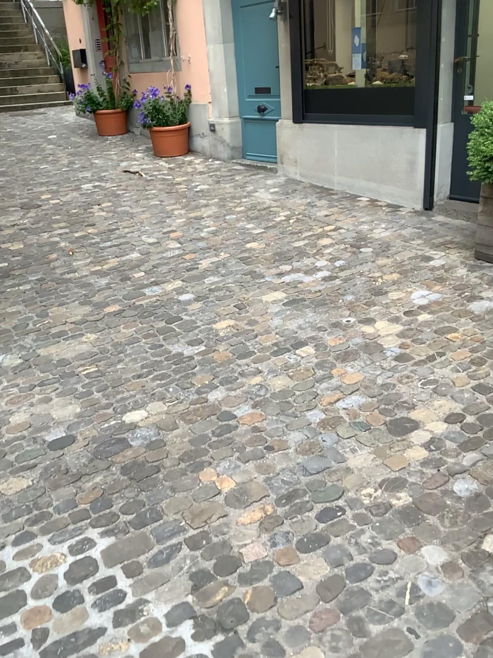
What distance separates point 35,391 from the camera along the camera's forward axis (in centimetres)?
308

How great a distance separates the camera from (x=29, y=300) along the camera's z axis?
4152 millimetres

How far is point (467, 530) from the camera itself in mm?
2120

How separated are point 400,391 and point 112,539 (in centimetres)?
142

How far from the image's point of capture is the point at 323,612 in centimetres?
186

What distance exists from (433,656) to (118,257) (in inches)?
144

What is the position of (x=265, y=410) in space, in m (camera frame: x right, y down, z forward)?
(0.08, 0.36, 2.84)

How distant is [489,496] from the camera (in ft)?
7.40

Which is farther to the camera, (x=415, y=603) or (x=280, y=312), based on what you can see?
(x=280, y=312)

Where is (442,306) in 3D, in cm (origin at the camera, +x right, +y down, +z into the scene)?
(112, -13, 371)

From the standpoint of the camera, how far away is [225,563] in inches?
80.5

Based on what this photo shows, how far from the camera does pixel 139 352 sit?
3396mm

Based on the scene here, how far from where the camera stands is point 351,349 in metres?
3.31

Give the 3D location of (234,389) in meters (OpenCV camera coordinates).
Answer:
(-0.05, 0.28, 3.02)

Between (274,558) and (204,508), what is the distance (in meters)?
0.34

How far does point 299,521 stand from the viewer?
2202 mm

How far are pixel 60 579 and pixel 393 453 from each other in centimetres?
128

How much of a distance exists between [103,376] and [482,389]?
5.82 feet

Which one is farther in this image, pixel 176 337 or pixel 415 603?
pixel 176 337

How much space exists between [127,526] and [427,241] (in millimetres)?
3325
